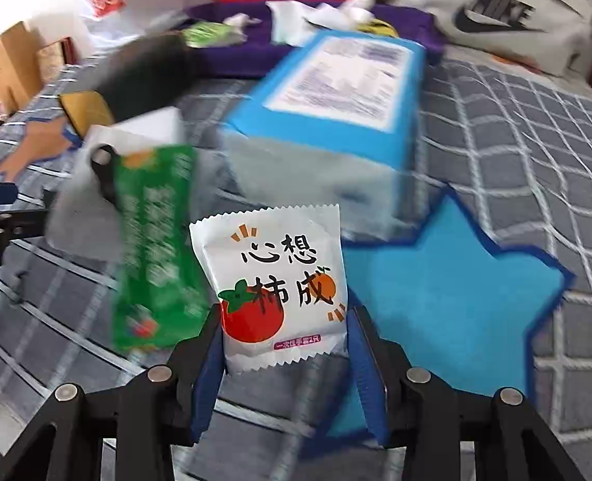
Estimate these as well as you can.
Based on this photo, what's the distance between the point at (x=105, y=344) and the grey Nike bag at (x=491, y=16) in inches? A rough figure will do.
roughly 21 inches

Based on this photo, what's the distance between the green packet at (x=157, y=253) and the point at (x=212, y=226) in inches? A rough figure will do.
roughly 2 inches

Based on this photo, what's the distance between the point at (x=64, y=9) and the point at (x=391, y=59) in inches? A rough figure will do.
roughly 36 inches

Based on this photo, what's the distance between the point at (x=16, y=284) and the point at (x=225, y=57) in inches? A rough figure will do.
roughly 11 inches

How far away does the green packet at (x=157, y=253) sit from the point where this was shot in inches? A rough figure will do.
Looks like 6 inches.

